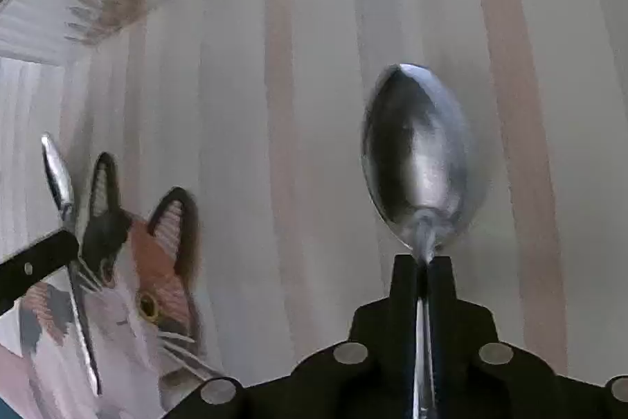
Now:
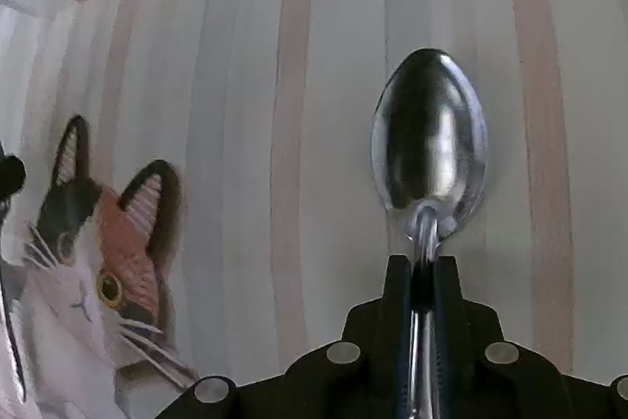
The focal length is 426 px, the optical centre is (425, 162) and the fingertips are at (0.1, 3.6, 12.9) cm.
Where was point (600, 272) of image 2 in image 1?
[592, 266]
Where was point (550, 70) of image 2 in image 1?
[524, 64]
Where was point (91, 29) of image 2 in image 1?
[107, 72]
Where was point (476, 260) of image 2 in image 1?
[466, 260]
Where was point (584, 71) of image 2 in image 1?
[561, 59]
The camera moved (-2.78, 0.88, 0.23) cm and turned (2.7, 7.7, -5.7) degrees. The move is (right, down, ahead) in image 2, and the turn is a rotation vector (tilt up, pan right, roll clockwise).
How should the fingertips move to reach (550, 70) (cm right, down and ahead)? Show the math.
Same point in image 1: (524, 64)
Lens distortion: small
Corrected for the turn = (524, 64) rotated by (-2.7, -7.7, 5.7) degrees = (472, 94)
Parallax in x = 472 - 550 = -78 px
Pixels from centre = 472 - 425 = 47 px
Depth = (focal length · move right - pixels from centre · move ahead) / parallax = (426 · (-2.78) - 47 · 0.23) / (-78) = (-1184.28 - 10.81) / (-78) = -1195.09 / (-78) = 15.3 cm
Right of the camera ≈ 4.7 cm
Down from the camera ≈ -3.5 cm
Offset = (right, down, depth) - fingertips = (4.7, -3.5, 15.3) - (0.1, 3.6, 12.9) = (4.6, -7.1, 2.4) cm
Between the fingers? no
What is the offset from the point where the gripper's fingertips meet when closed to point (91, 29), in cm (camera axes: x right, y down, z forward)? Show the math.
Same point in image 1: (107, 72)
Lens distortion: too large to triangulate
Estimated depth ≈ 18.0 cm
Right of the camera ≈ -19.3 cm
Down from the camera ≈ -7.7 cm
Offset = (right, down, depth) - fingertips = (-19.3, -7.7, 18.0) - (0.1, 3.6, 12.9) = (-19.4, -11.3, 5.1) cm
Between the fingers? no
